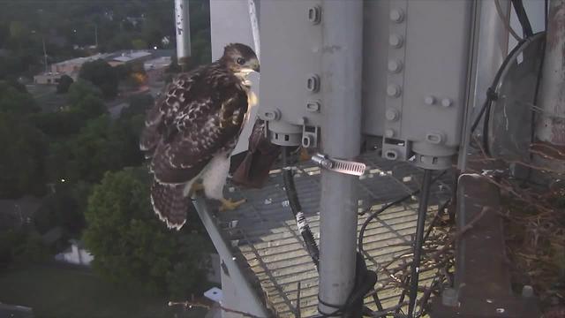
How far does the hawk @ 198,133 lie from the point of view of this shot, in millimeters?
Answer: approx. 2351 millimeters
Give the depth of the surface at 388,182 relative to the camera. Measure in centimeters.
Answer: approx. 225.0 centimeters
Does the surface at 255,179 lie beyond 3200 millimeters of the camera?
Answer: no
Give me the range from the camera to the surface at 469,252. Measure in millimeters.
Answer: approx. 1589 millimeters
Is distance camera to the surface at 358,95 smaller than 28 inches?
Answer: no
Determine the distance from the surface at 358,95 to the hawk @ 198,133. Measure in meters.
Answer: approx. 0.950 meters
